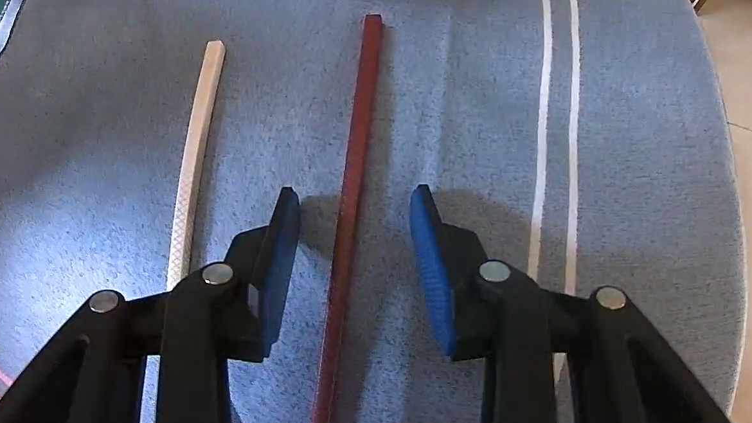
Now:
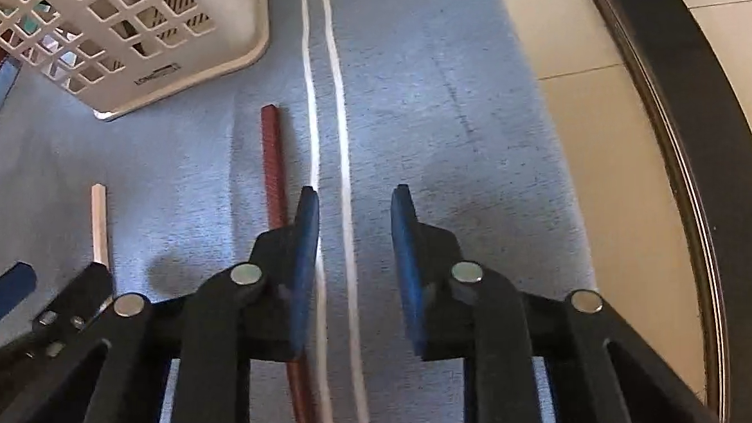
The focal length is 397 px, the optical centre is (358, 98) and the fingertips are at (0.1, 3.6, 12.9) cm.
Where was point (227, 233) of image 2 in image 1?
[428, 161]
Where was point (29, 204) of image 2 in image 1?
[86, 40]
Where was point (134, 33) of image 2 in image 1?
out of view
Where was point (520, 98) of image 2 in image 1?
[722, 126]
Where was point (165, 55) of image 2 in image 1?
out of view
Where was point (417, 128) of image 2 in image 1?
[646, 118]
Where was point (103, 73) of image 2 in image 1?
out of view
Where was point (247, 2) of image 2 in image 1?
out of view
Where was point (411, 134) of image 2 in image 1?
[640, 121]
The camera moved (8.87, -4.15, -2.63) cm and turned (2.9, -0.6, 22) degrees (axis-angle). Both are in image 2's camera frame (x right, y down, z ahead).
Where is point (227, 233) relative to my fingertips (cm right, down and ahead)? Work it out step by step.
Match in image 1: (428, 161)
Lens distortion: large, but it has little effect on this depth
With the camera's turn undone = (428, 161) rotated by (-2.9, 0.6, -22) degrees = (455, 149)
Shift in x = 455 - 227 = 228 px
Pixels from centre = 455 - 358 = 97 px
Depth = (focal length × move right - pixels from centre × move ahead) / shift = (397 × 8.87 - 97 × (-2.63)) / 228 = (3521.39 - (-255.11)) / 228 = 3776.5 / 228 = 16.6 cm
Right of the camera ≈ -6.0 cm
Down from the camera ≈ 6.2 cm
Offset = (right, down, depth) - fingertips = (-6.0, 6.2, 16.6) - (0.1, 3.6, 12.9) = (-6.1, 2.6, 3.7) cm
Would closing now pinch that exact spot? no
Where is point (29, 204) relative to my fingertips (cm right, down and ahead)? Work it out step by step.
Match in image 1: (86, 40)
Lens distortion: too large to triangulate
Depth by eye ≈ 19.5 cm
Right of the camera ≈ -22.7 cm
Down from the camera ≈ 7.3 cm
Offset = (right, down, depth) - fingertips = (-22.7, 7.3, 19.5) - (0.1, 3.6, 12.9) = (-22.8, 3.7, 6.6) cm
Would closing now pinch that exact spot? no
